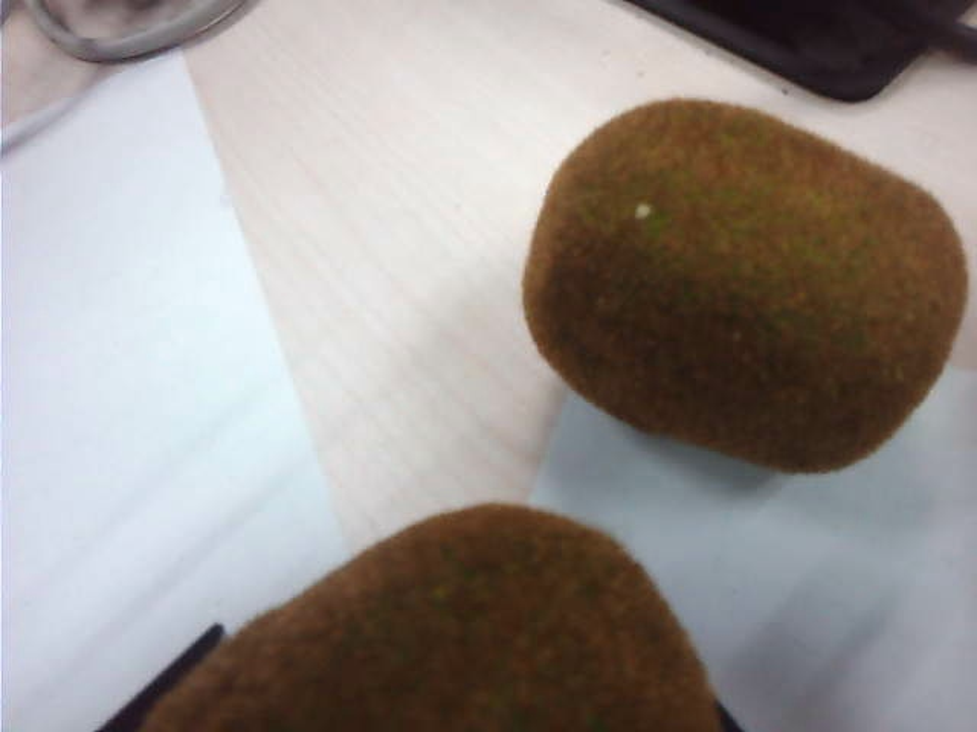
Suppose the robot wants the brown fuzzy kiwi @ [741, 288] dead centre in its view. Should it rotate the camera right or left?
1: right
2: left
1
With x increasing rightward, is the step dx from the brown fuzzy kiwi to the image centre positive?
1: no
2: yes
1
